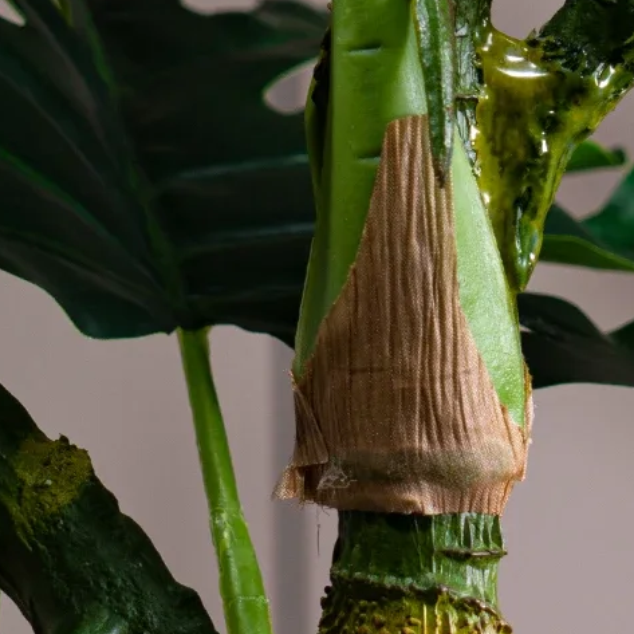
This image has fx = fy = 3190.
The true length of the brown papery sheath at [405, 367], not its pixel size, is 69 millimetres.
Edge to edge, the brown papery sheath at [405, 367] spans 41 millimetres.
